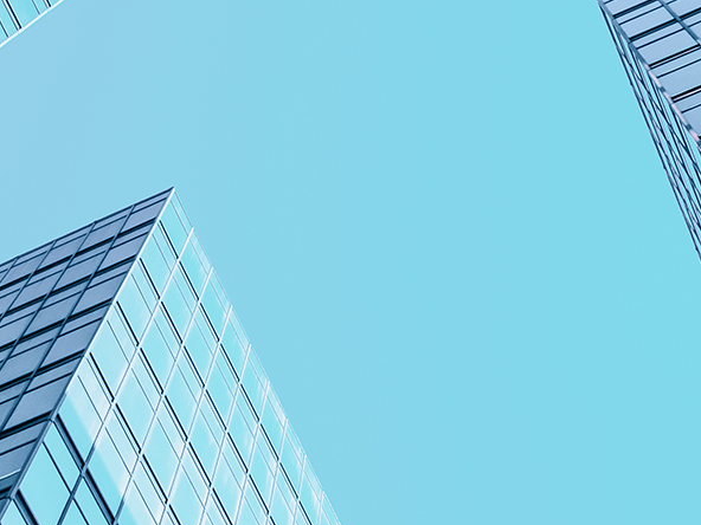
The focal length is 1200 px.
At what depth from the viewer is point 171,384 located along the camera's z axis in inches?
1289

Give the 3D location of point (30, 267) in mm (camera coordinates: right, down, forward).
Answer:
(-11074, 231, 40875)

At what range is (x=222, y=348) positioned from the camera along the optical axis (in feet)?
129

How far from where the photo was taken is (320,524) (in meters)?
43.4

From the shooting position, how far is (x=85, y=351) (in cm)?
2767

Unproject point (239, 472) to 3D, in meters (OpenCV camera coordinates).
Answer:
(-3.38, 6.39, 35.66)

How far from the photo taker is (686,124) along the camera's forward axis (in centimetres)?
3226

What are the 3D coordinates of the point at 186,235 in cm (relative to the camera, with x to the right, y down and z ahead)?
(-570, -86, 4118)

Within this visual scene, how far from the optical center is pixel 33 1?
37205mm

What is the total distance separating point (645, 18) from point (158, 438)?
23407 millimetres

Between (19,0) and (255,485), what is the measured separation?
53.4 feet

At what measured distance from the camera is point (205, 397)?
116ft

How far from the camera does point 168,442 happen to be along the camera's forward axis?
3061cm

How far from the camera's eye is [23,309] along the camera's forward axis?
115ft
